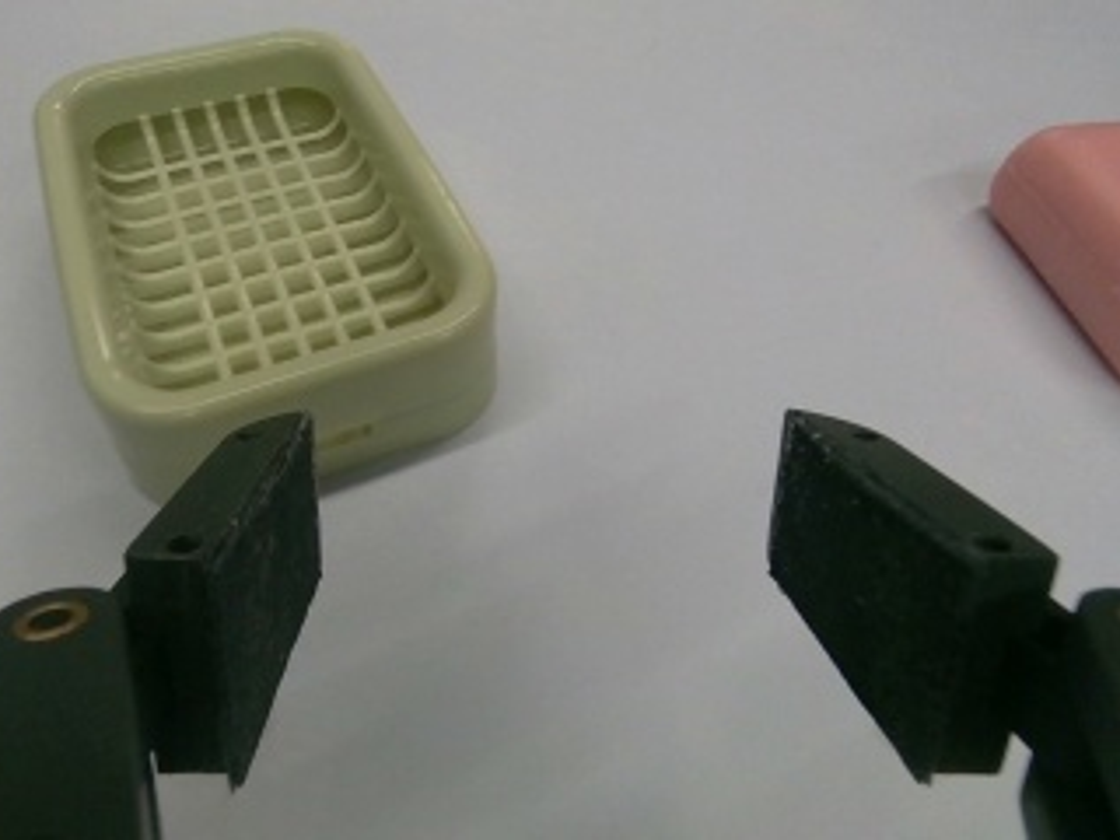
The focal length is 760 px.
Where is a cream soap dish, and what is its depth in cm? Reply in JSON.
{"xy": [264, 264], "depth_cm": 18.3}
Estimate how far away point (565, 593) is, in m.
0.154
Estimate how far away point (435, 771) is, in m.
0.134
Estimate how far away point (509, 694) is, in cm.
14.2
